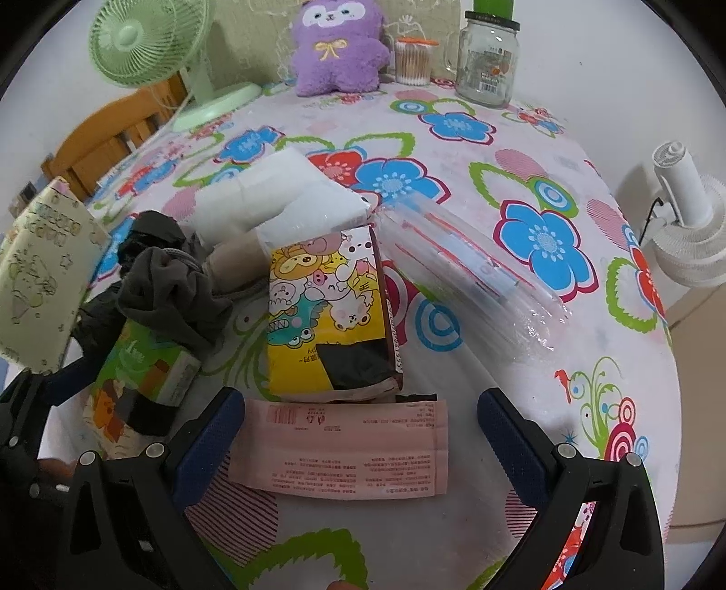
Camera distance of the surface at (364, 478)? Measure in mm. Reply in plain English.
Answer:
From the lens, the surface at (364, 478) is about 92 mm away.
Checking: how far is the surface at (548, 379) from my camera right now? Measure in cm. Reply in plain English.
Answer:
The distance from the camera to the surface at (548, 379) is 11.0 cm.
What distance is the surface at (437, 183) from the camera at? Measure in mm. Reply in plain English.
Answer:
The z-distance from the camera to the surface at (437, 183) is 179 mm.
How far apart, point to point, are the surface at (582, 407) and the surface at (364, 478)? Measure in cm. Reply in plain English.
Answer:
From the surface at (582, 407) to the surface at (364, 478) it is 11.0 cm.
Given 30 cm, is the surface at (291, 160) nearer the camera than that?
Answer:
Yep
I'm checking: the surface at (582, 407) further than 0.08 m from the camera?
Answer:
Yep
